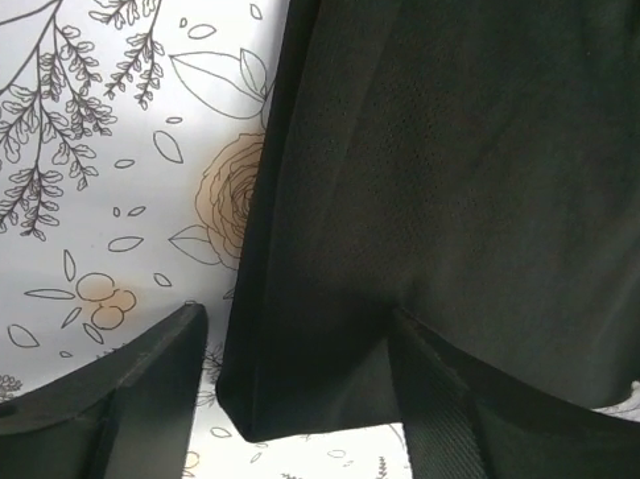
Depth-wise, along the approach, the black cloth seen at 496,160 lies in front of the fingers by 0.040m.
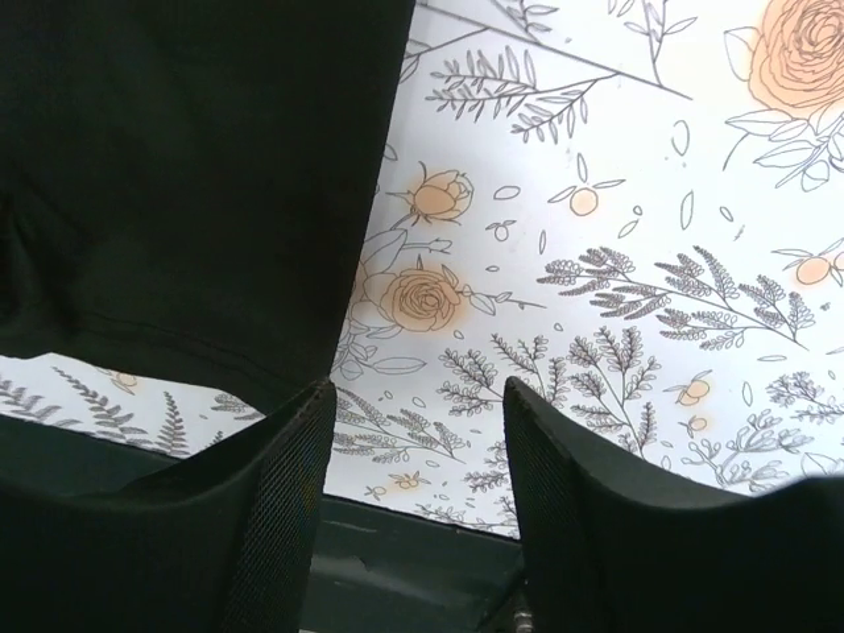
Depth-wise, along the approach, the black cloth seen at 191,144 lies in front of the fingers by 0.060m.
